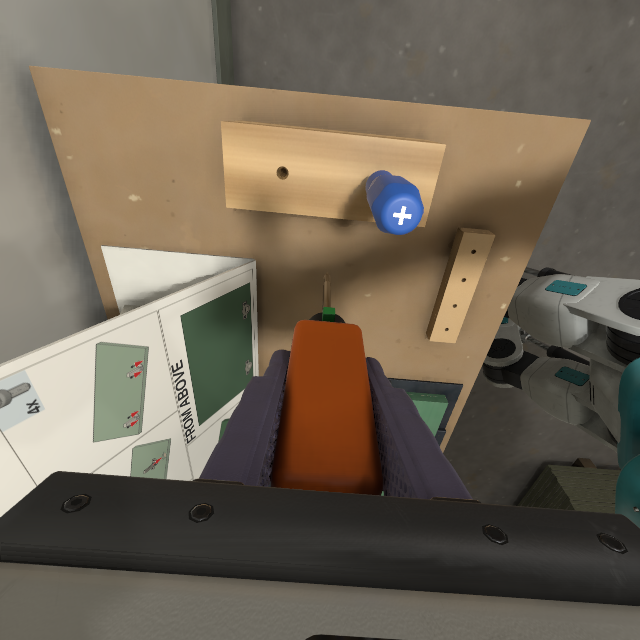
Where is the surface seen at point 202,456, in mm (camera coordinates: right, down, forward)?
(-162, 189, 451)

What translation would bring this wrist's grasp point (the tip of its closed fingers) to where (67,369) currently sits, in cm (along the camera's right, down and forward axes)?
(-20.0, 0.6, 4.9)

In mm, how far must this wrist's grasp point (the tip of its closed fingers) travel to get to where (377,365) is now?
35

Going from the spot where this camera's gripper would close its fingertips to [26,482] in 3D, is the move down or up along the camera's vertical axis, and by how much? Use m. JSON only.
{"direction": "down", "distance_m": 0.096}

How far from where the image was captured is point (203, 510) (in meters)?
0.064

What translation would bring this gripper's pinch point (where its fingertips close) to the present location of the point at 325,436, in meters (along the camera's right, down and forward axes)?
(-0.001, 0.014, -0.076)

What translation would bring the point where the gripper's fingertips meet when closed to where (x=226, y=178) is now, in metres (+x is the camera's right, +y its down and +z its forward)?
(-0.087, -0.160, 0.089)

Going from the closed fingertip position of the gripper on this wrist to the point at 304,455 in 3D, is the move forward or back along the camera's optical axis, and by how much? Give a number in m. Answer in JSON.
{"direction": "back", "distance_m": 0.084}

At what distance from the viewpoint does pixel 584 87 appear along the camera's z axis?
0.963 meters

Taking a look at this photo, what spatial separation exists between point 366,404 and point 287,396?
0.036 metres

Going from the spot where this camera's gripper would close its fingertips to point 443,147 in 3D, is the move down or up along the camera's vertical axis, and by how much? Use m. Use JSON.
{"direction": "up", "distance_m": 0.179}

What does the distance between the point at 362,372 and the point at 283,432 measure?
0.173ft

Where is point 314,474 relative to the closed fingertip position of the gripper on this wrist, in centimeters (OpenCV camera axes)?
(-0.5, 2.3, -8.9)

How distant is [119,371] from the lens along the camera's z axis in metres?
0.294

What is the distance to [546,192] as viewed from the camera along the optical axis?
0.358m

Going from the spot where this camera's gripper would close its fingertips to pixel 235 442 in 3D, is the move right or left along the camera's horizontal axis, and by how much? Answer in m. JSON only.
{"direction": "left", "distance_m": 0.030}

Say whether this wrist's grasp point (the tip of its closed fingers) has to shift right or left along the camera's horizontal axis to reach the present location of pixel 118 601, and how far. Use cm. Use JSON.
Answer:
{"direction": "left", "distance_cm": 3.2}

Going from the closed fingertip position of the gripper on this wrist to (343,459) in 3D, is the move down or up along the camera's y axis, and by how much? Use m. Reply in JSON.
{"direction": "down", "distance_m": 0.020}

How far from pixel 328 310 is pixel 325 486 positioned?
116 millimetres

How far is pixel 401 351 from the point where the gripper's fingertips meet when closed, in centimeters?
29.7
